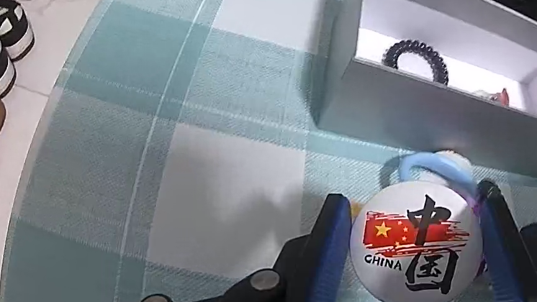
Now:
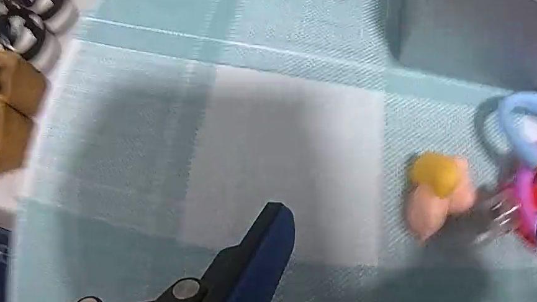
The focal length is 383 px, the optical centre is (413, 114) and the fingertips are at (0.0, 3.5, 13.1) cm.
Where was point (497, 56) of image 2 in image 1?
[400, 124]
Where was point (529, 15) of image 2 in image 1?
[424, 95]
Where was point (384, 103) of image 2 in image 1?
[305, 160]
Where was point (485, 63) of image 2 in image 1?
[390, 129]
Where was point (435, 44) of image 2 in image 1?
[348, 113]
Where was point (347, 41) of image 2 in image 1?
[278, 107]
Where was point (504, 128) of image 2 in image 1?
[403, 182]
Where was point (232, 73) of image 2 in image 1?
[186, 129]
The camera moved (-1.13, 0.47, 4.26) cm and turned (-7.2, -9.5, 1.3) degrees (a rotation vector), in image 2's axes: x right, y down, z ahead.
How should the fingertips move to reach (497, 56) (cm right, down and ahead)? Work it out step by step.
Same point in image 1: (400, 124)
Lens distortion: too large to triangulate
Estimated depth ≈ 16.9 cm
Right of the camera = (x - centre x) · depth / focal length = (497 - 413) · 16.9 / 383 = 3.7 cm
Down from the camera = (y - centre y) · depth / focal length = (56 - 114) · 16.9 / 383 = -2.6 cm
Offset = (right, down, depth) - fingertips = (3.7, -2.6, 16.9) - (0.0, 3.5, 13.1) = (3.7, -6.1, 3.8) cm
Between the fingers? no
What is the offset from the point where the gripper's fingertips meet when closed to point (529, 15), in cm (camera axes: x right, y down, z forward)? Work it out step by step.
Same point in image 1: (424, 95)
Lens distortion: too large to triangulate
Estimated depth ≈ 14.4 cm
Right of the camera ≈ 4.6 cm
Down from the camera ≈ -3.9 cm
Offset = (right, down, depth) - fingertips = (4.6, -3.9, 14.4) - (0.0, 3.5, 13.1) = (4.6, -7.4, 1.3) cm
Between the fingers? no
